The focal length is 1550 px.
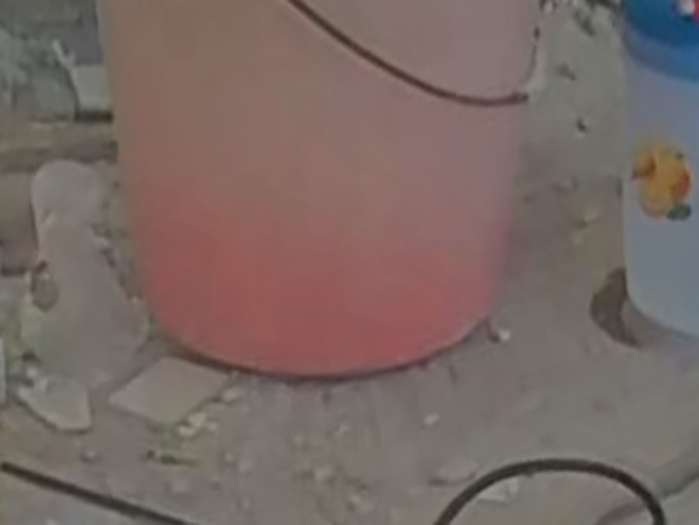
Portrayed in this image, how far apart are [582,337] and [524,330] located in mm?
45

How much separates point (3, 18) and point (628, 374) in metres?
0.836

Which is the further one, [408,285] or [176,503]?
[408,285]

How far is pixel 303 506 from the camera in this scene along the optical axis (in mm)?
944

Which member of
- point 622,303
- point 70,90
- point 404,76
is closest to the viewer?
point 404,76

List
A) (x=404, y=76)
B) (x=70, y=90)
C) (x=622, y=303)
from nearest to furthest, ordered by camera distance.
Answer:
(x=404, y=76) < (x=622, y=303) < (x=70, y=90)

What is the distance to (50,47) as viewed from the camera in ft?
5.152

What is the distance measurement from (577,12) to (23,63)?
572 mm

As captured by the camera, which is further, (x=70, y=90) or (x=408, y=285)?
(x=70, y=90)

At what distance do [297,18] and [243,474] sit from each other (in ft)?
0.944

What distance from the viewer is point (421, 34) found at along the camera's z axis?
91.8 centimetres

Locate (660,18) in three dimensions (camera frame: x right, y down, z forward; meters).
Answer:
(0.194, -0.152, 0.979)

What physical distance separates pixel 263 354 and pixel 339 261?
138mm

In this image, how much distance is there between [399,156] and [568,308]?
0.193 m

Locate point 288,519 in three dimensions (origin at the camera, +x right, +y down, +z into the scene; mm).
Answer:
(-37, 156, 935)

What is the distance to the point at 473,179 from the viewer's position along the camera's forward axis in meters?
1.113

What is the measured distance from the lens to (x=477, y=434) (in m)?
1.002

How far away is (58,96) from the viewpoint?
4.996 feet

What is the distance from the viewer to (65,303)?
3.632 feet

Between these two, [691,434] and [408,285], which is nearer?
[691,434]

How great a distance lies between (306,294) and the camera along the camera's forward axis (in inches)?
46.59

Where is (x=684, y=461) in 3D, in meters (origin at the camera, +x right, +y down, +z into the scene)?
(0.210, 0.125, 0.967)

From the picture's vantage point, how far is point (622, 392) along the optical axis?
1038 millimetres
